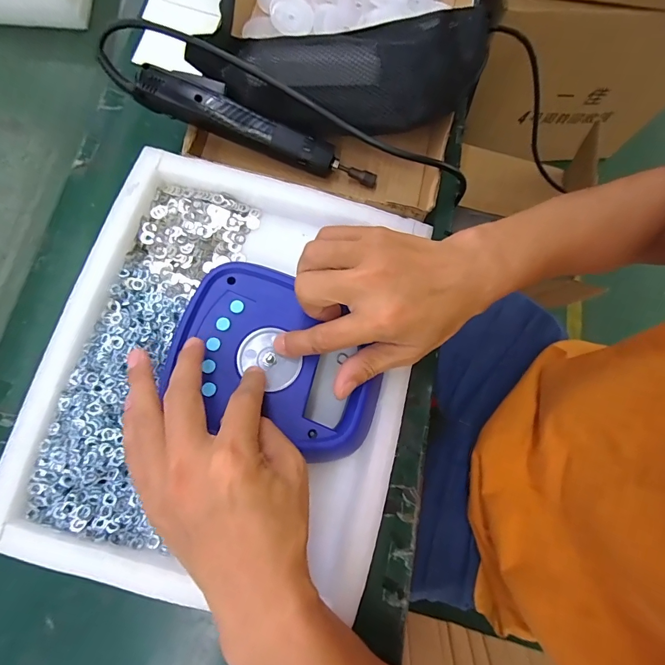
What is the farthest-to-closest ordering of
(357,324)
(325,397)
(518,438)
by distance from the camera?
1. (518,438)
2. (325,397)
3. (357,324)

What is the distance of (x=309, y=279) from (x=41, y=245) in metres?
0.290

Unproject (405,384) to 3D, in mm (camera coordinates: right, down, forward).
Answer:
(62, 45, 327)

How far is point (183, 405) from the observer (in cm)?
24.1

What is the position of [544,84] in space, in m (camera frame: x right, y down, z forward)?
(0.553, -0.648, 0.992)

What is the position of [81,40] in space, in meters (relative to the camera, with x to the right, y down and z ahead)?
(-0.296, -0.345, 0.448)

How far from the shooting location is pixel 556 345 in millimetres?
496

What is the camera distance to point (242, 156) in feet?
1.347

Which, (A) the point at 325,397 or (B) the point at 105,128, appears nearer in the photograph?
(A) the point at 325,397

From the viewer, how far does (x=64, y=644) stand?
0.296 m

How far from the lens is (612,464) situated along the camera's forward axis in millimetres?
316

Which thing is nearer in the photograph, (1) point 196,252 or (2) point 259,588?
(2) point 259,588

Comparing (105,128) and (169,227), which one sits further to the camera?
(105,128)

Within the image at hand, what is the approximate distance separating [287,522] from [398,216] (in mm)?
280

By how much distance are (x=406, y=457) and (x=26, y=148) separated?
509 millimetres

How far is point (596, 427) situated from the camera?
346 millimetres

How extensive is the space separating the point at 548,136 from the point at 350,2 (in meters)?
0.942

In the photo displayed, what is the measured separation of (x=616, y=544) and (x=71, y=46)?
729 mm

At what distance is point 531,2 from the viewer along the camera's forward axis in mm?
812

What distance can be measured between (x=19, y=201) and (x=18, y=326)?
0.136 metres

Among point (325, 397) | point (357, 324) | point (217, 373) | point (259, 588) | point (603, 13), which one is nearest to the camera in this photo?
point (259, 588)

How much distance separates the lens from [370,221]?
366 millimetres

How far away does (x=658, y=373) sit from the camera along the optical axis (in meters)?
0.306
